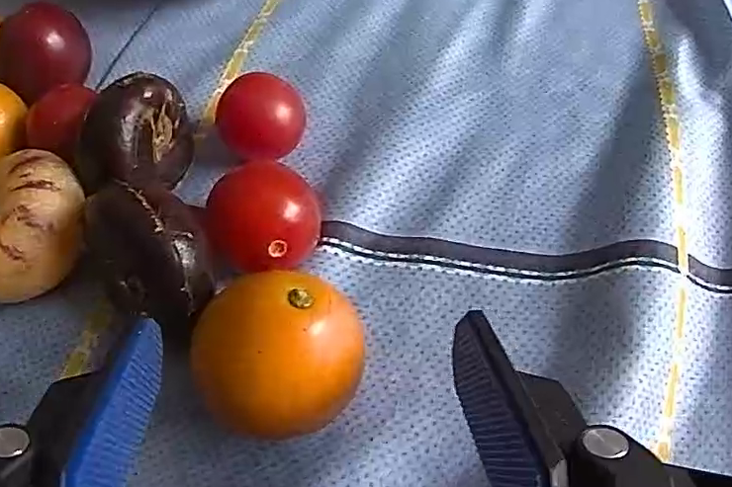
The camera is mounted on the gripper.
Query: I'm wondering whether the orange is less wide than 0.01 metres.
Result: no
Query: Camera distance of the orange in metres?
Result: approximately 0.113 metres
